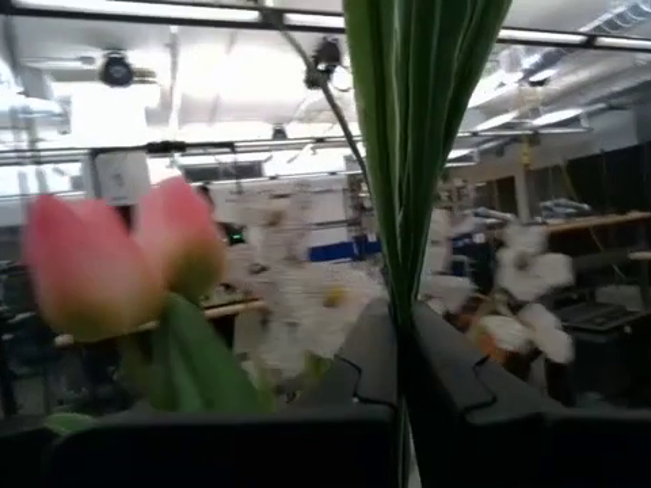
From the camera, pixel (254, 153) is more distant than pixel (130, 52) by 70 cm.
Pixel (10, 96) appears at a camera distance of 372 cm.
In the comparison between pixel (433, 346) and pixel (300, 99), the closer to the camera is pixel (433, 346).
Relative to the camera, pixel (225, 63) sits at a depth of 394 cm.
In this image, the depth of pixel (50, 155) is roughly 379 cm.
